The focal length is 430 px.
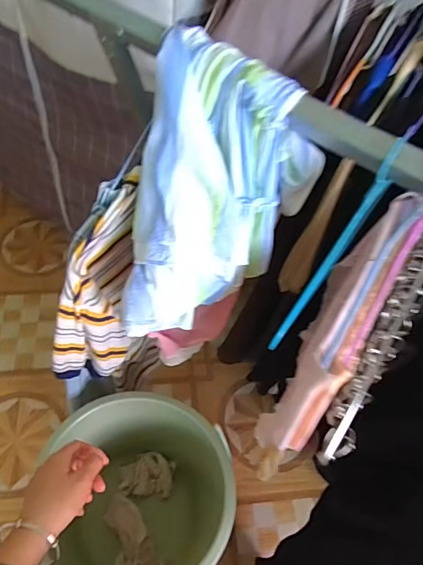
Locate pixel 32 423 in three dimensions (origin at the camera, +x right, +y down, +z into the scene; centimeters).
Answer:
(-60.3, 47.4, 140.8)

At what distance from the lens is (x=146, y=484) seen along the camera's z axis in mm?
888

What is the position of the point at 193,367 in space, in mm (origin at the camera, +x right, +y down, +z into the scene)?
(-67, 311, 1562)

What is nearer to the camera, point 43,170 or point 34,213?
point 43,170

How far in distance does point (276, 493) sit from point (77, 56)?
1314 mm

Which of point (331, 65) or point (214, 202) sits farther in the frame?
point (331, 65)

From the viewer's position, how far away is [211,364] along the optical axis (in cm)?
155.0

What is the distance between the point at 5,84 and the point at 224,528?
56.32 inches

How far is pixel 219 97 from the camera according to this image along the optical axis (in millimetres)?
457

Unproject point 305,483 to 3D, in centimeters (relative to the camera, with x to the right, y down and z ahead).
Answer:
(28.1, 60.2, 126.9)

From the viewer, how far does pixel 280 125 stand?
43.6 cm

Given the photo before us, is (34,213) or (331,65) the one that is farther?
(34,213)

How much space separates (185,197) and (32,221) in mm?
1589

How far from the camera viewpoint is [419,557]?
401 mm

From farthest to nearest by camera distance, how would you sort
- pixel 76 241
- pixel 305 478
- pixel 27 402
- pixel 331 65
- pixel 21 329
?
pixel 21 329 → pixel 27 402 → pixel 305 478 → pixel 331 65 → pixel 76 241

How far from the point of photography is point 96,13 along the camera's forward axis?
512 mm

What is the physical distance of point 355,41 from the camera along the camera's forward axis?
2.723 ft

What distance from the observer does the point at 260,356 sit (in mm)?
1306

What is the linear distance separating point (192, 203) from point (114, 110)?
0.814 metres

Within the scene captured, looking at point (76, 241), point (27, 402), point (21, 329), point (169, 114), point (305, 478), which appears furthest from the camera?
point (21, 329)

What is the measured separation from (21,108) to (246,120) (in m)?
1.258

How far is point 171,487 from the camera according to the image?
0.902m

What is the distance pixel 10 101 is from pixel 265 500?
1.519 meters
